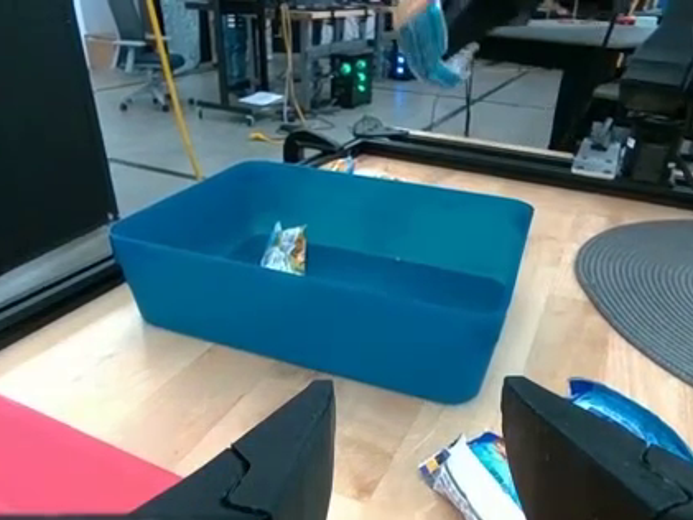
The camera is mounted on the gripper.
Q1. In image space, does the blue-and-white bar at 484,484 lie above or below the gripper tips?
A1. below

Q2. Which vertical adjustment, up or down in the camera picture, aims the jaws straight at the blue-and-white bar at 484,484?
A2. down

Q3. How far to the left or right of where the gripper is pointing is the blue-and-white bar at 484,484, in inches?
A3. right 1.6 inches

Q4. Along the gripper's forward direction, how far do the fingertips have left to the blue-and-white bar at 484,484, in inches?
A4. about 3.7 inches

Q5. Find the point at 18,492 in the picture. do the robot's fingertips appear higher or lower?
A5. higher

